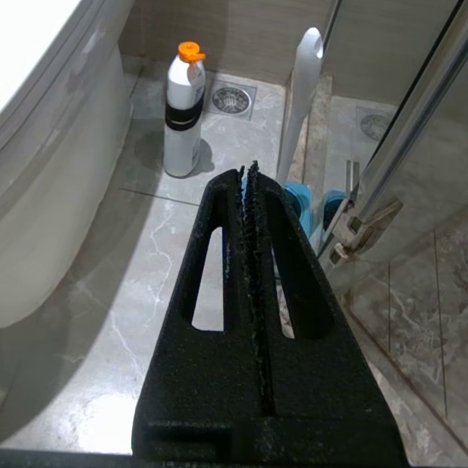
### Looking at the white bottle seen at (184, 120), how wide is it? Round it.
About 6 cm

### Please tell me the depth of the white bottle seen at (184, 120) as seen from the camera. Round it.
About 69 cm

